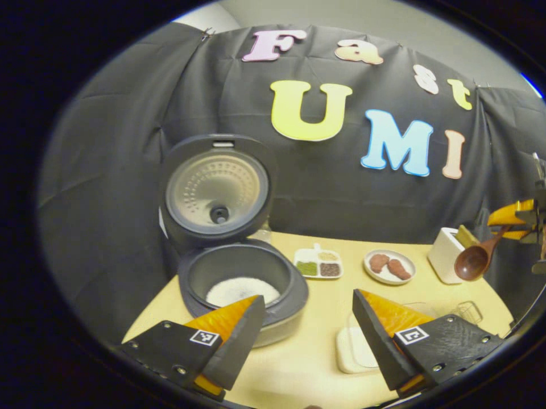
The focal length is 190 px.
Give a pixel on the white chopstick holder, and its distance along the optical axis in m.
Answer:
(446,255), 0.413 m

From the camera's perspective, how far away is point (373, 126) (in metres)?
0.643

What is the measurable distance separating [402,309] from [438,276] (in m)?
0.697

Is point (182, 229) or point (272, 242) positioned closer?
point (182, 229)

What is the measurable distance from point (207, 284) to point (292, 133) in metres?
0.697

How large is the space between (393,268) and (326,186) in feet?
1.591

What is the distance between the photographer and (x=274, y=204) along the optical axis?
836mm

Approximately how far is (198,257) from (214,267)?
55 millimetres

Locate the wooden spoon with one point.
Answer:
(475, 258)

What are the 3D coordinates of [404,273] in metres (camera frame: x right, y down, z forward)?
(0.460, 0.287, 0.484)

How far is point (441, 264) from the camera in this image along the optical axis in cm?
42.6

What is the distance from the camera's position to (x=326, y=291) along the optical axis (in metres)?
0.471

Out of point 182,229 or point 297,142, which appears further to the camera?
point 297,142

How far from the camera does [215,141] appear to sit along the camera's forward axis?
28.7 cm

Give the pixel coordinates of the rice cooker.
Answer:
(242, 286)

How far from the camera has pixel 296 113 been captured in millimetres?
695

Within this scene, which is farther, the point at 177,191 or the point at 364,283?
the point at 364,283

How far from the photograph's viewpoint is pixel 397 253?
0.601 meters

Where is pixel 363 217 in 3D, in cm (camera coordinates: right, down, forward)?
(42.1, 6.7, 77.6)

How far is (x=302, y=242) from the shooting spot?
0.764m
